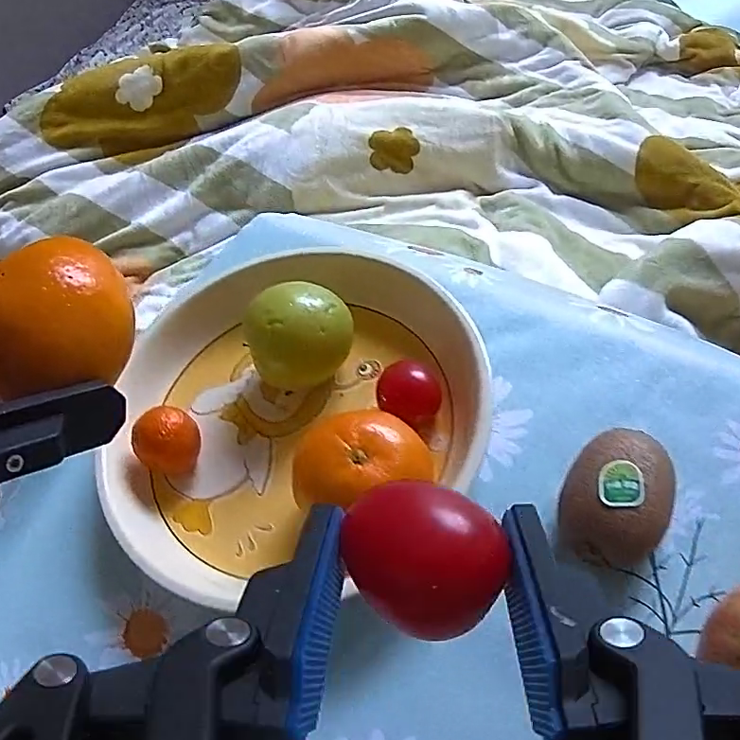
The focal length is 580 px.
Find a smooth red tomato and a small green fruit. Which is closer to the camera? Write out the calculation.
Smooth red tomato: at (424, 552), depth ≈ 10.2 cm
Small green fruit: at (298, 325), depth ≈ 26.7 cm
Compare the depths: 10.2 < 26.7
Closer to the camera: smooth red tomato
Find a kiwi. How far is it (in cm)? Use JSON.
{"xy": [618, 484], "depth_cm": 22.3}
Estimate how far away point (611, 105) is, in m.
0.67
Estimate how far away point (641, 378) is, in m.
0.29
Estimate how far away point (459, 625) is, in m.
0.10
